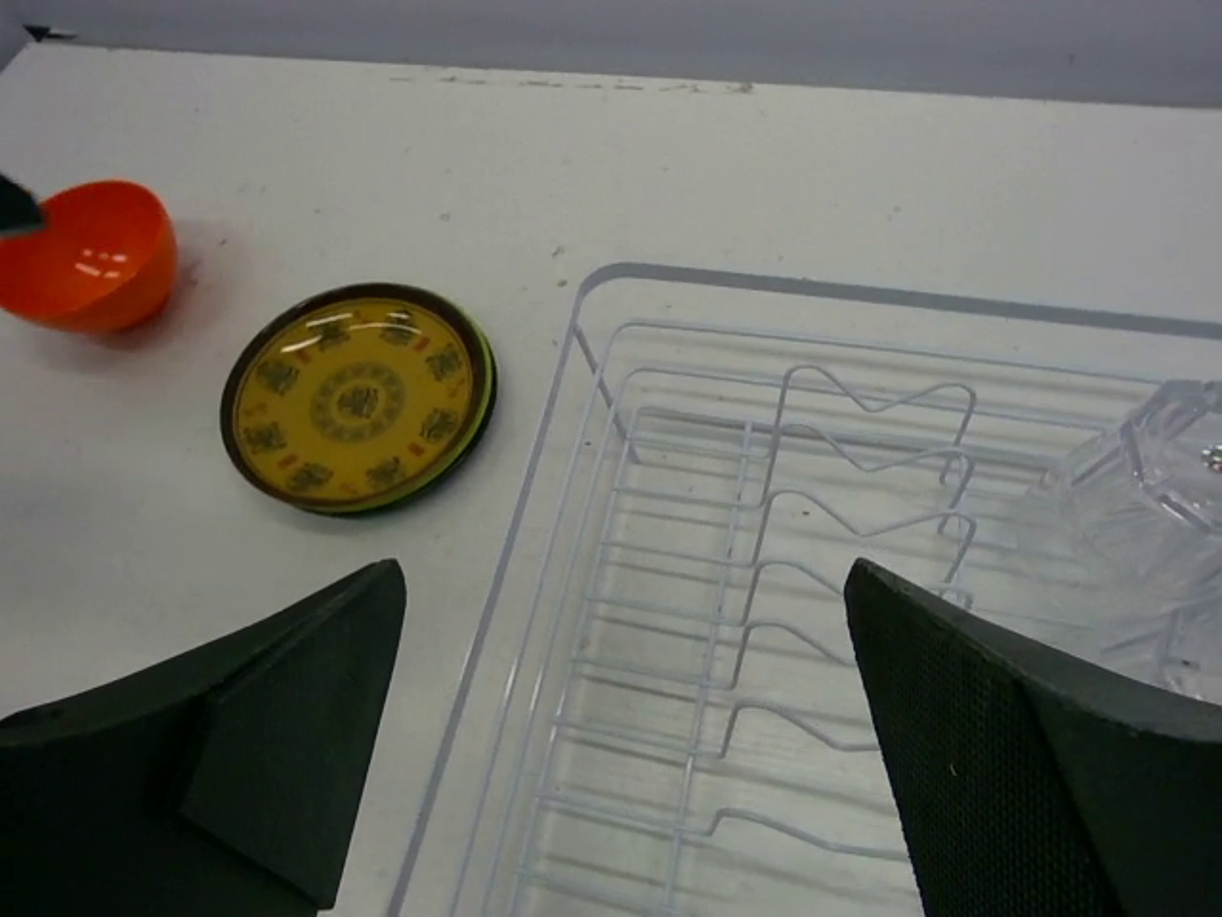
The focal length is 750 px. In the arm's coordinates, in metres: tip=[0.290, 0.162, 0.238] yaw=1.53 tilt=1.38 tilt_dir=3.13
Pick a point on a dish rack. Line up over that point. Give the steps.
Dish rack: at (659, 749)
Where the gripper would land: (690, 740)
Error right in the picture ≈ -0.014 m
Error up in the picture ≈ -0.004 m
Picture right, in the arm's axes = (cos(yaw), sin(yaw)) = (cos(1.53), sin(1.53)) = (0.041, 0.999)
Picture up, in the arm's axes = (-sin(yaw), cos(yaw)) = (-0.999, 0.041)
Move = error right × picture right + error up × picture up = -0.014 × (0.041, 0.999) + (-0.004) × (-0.999, 0.041) = (0.003, -0.014) m
Target = tip + move = (0.290, 0.162) + (0.003, -0.014) = (0.293, 0.148) m
Distance to move = √(0.003² + (-0.014)²) = 0.014 m
Lined up already (within 0.02 m)? 0.014 < 0.02, so yes
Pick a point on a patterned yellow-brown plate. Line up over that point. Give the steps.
Patterned yellow-brown plate: at (358, 400)
Where the gripper would land: (690, 740)
Error right in the picture ≈ -0.184 m
Error up in the picture ≈ 0.187 m
Picture right, in the arm's axes = (cos(yaw), sin(yaw)) = (cos(1.53), sin(1.53)) = (0.041, 0.999)
Picture up, in the arm's axes = (-sin(yaw), cos(yaw)) = (-0.999, 0.041)
Move = error right × picture right + error up × picture up = -0.184 × (0.041, 0.999) + 0.187 × (-0.999, 0.041) = (-0.194, -0.176) m
Target = tip + move = (0.290, 0.162) + (-0.194, -0.176) = (0.096, -0.014) m
Distance to move = √((-0.194)² + (-0.176)²) = 0.262 m
Lined up already (within 0.02 m)? 0.262 ≥ 0.02, so no
